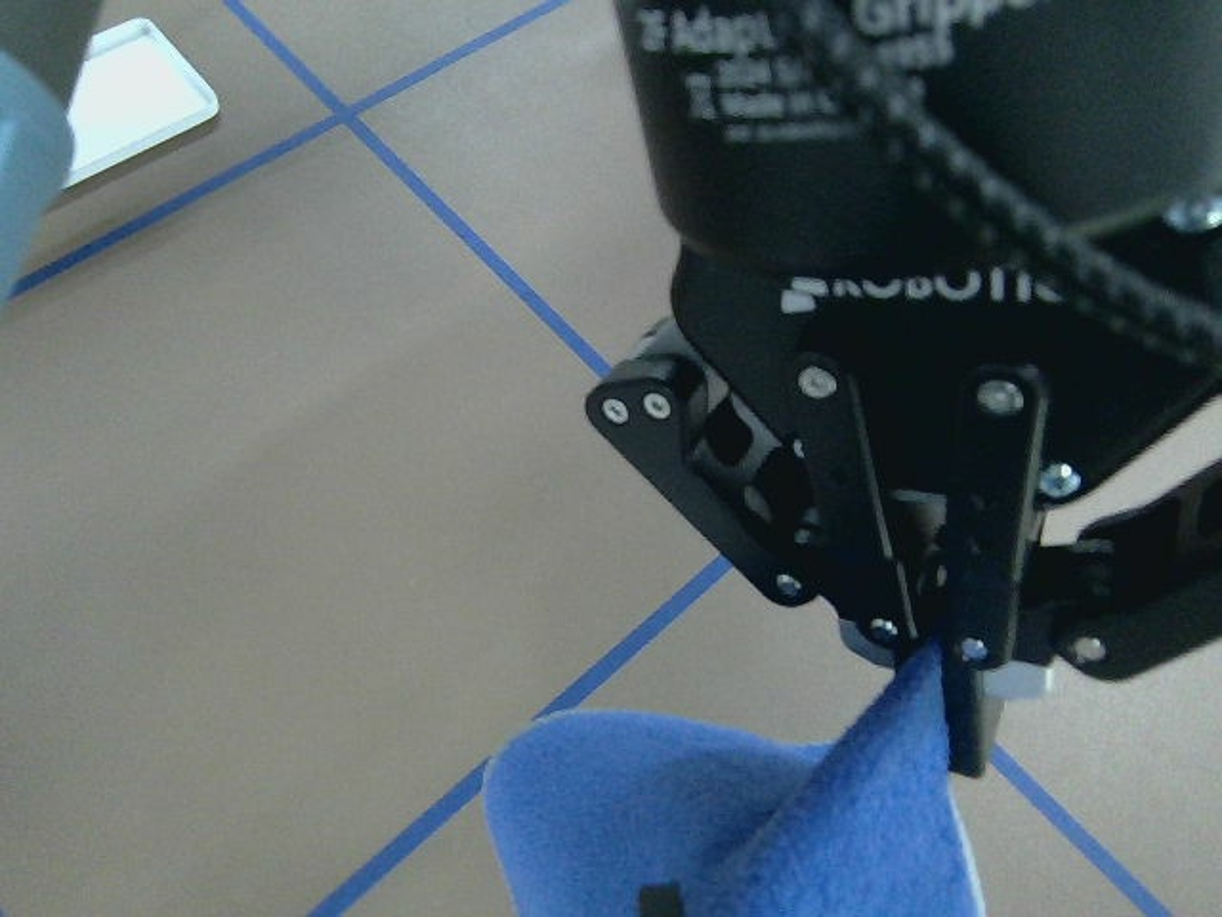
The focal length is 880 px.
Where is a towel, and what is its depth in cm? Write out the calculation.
Location: (621, 812)
Endpoints: (502, 860), (947, 781)
Span in the image = √((947 - 502)² + (860 - 781)²) = 452 px
Physical span ≈ 10.0 cm
Depth = focal length × physical span / span in the image = 880 × 10.0 / 452 = 19.5 cm
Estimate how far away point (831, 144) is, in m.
0.099
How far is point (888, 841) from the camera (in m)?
0.155
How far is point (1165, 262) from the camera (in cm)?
11.6
